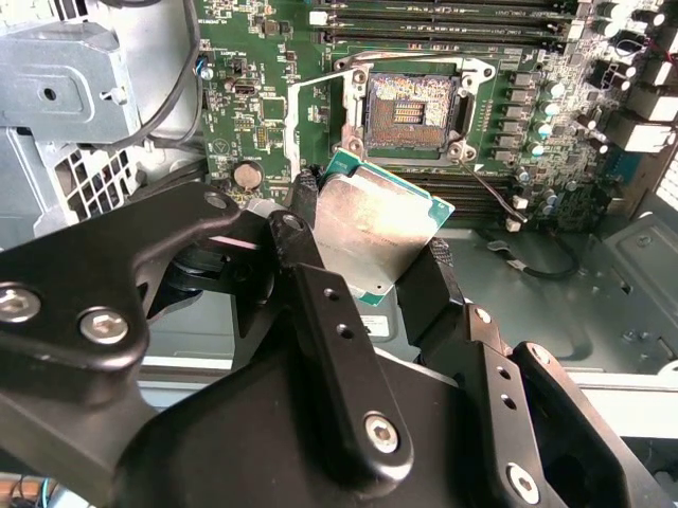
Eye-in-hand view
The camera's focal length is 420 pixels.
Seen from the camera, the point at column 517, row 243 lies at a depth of 12.8 in.
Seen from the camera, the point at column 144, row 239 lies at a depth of 3.3 in.
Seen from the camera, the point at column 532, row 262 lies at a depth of 12.1 in.
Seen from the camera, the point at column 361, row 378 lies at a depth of 2.8 in.
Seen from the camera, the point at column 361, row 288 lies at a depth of 6.1 in.
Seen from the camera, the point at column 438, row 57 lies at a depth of 10.3 in.
